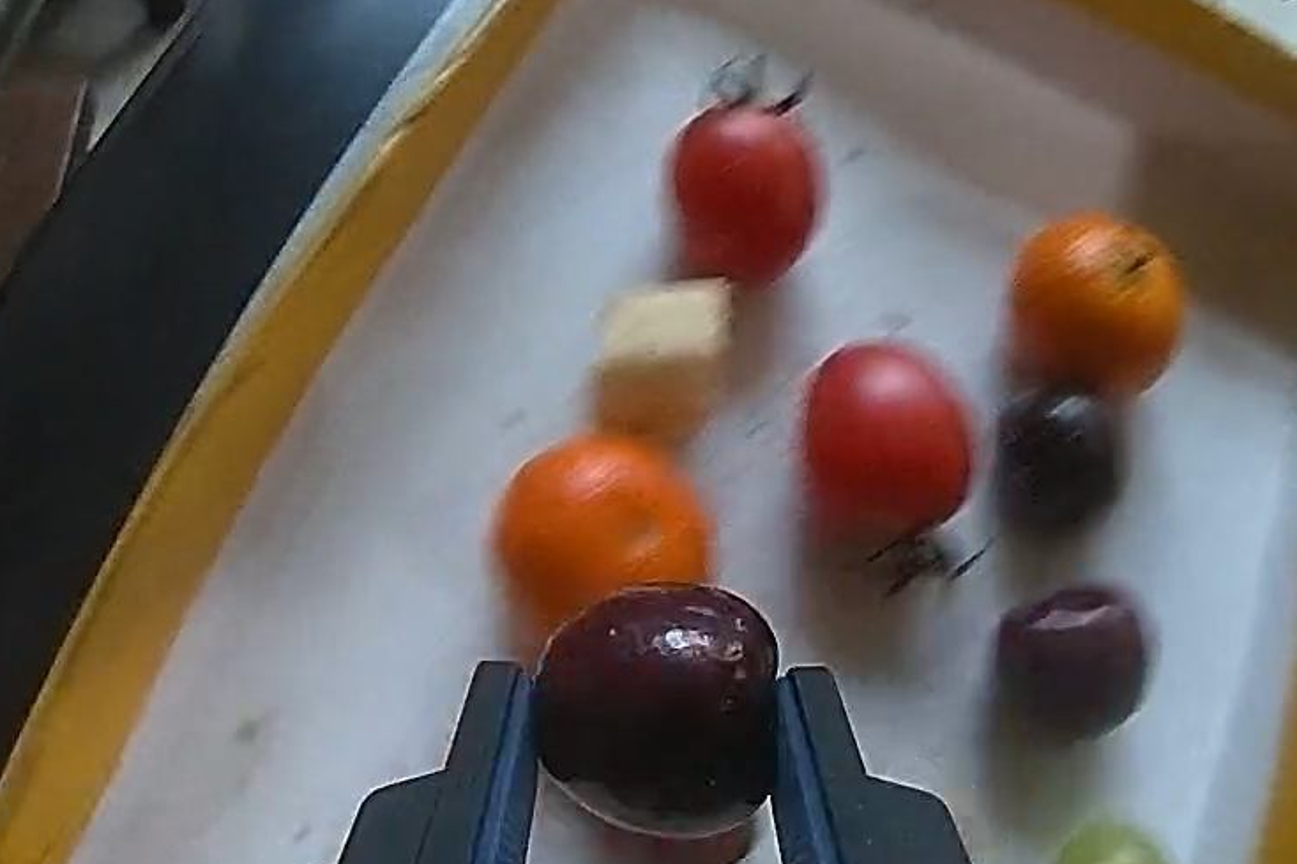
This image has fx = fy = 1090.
1. Cutting a taut straight cable from the camera to each object, which object, the dark purple plum or the pale yellow cube @ <665, 348>, gets the shorter cable?
A. the dark purple plum
B. the pale yellow cube
A.
2. Moving the dark purple plum only sideways to close the gap with the red tomato @ <886, 440>, does it go left or right?
A. right
B. left
A.
3. If the two were slid sideways, each keeping its distance from the camera, until they overlapped in the picture, which of the dark purple plum or the red tomato @ <886, 440> would be on top?
A. the red tomato
B. the dark purple plum
B.
4. Which side of the dark purple plum needs a block so the orange @ <1096, 301> can't slide sideways into it, left or right, from the camera's view?
A. right
B. left
A.
5. Is the pixel column number of the orange @ <1096, 301> higher than that of the image's centre column?
A. yes
B. no
A.
6. Would pushing the pale yellow cube @ <665, 348> to the right, as seen from the camera, move it toward the red tomato @ <886, 440>?
A. no
B. yes
B.
